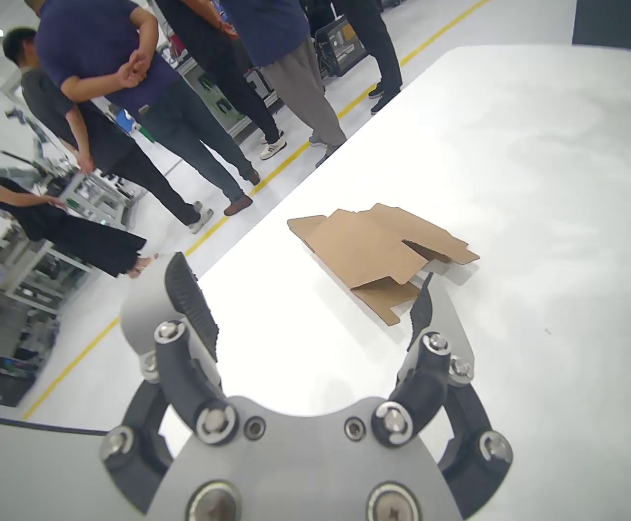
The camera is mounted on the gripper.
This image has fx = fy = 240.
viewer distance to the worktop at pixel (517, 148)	30.7 cm
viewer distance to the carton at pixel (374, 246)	27.1 cm
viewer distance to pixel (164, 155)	427.5 cm
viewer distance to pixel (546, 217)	24.7 cm
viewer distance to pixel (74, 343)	220.3 cm
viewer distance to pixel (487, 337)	21.9 cm
